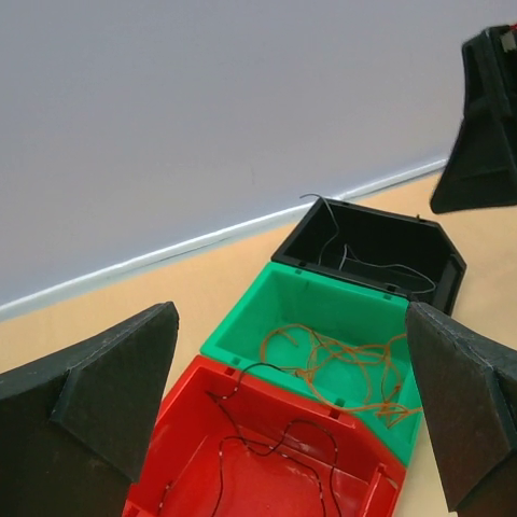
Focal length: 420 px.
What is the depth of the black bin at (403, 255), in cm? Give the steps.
Actual size ≈ 18.3 cm
Opposite edges: (299, 225), (464, 275)
Size in pixels = sqrt((464 - 299)^2 + (275 - 225)^2) = 172 px
Depth = focal length * actual size / size in pixels = 420 * 18.3 / 172 = 44.7 cm
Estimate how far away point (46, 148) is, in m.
0.425
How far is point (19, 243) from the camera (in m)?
0.471
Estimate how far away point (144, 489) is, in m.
0.289
